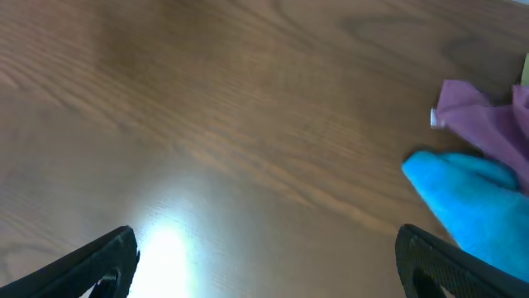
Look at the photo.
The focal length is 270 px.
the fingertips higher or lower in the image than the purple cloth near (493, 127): Lower
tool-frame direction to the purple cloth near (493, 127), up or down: Down
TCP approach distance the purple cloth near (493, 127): 22.1 cm
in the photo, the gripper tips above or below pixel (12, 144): Below
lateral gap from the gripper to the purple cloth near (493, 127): Right 26.7 cm
